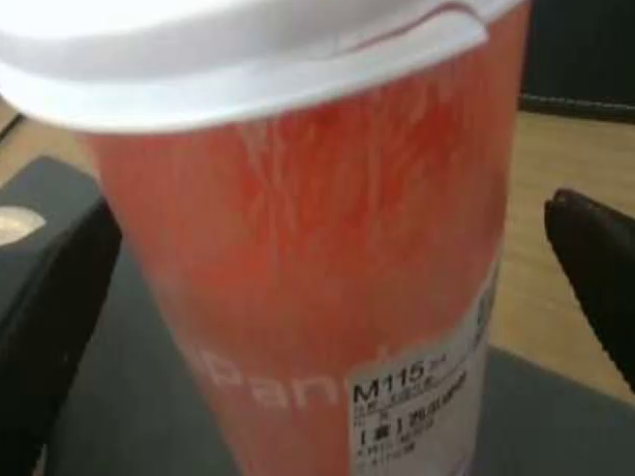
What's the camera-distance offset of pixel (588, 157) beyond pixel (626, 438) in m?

0.092

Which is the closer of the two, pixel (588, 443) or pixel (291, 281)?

pixel (291, 281)

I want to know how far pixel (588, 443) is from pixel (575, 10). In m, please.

0.178

